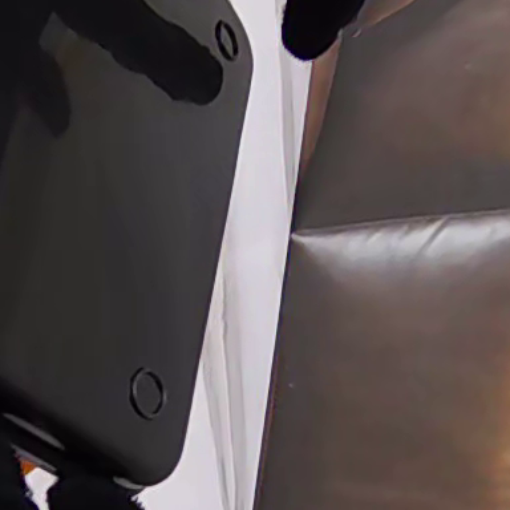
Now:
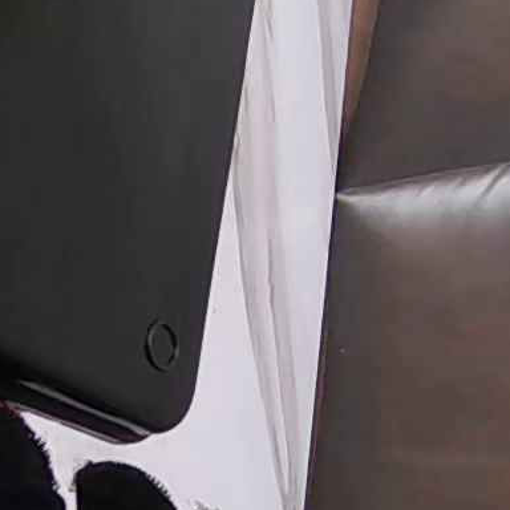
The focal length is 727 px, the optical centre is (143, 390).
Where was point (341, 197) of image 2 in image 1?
[296, 237]
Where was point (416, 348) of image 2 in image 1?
[359, 386]
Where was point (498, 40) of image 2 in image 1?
[446, 98]
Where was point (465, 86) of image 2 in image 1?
[414, 139]
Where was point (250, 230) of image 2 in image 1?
hidden
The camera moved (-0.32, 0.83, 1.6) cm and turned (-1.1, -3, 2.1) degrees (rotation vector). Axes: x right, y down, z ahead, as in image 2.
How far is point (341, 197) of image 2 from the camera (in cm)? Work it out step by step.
Match in image 1: (296, 237)
Lens distortion: small
With the camera's turn undone = (296, 237) rotated by (1.1, 3, -2.1) degrees = (331, 214)
Parallax in y = 214 - 197 = 17 px
Pixels from centre = 214 - 390 = -176 px
Depth = (focal length * move down - pixels from centre * move ahead) / parallax = (727 * 0.83 - (-176) * 1.6) / 17 = (603.41 - (-281.6)) / 17 = 885.01 / 17 = 52.1 cm
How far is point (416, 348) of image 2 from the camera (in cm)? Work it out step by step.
Match in image 1: (359, 386)
Lens distortion: small
With the camera's turn undone = (359, 386) rotated by (1.1, 3, -2.1) degrees = (401, 363)
Parallax in x = 401 - 416 = -15 px
Pixels from centre = 401 - 143 = 258 px
Depth = (focal length * move right - pixels from centre * move ahead) / parallax = (727 * (-0.32) - 258 * 1.6) / (-15) = (-232.64 - 412.8) / (-15) = -645.44 / (-15) = 43.0 cm
